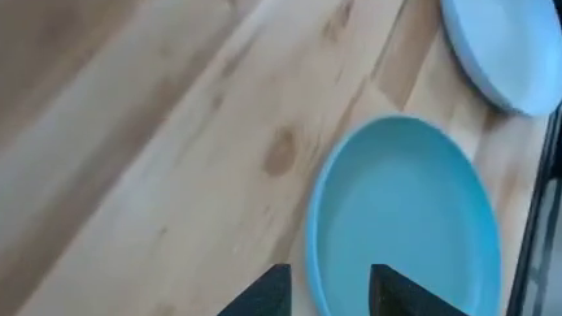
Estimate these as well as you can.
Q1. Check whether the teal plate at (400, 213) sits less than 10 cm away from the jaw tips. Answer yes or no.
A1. no

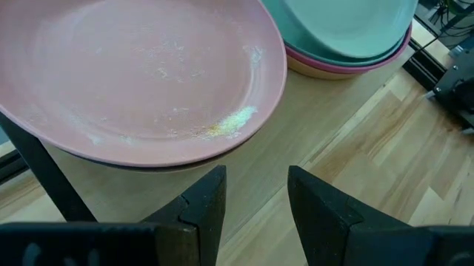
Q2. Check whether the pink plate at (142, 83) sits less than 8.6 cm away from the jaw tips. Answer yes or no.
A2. no

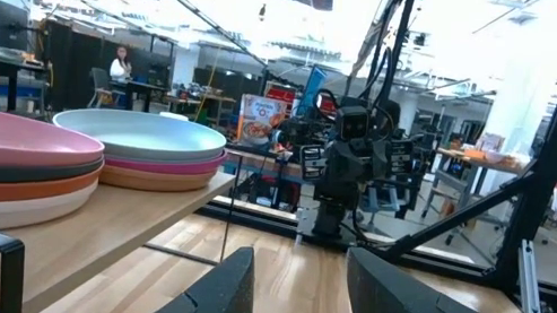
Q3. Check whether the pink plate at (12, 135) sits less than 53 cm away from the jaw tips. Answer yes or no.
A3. yes

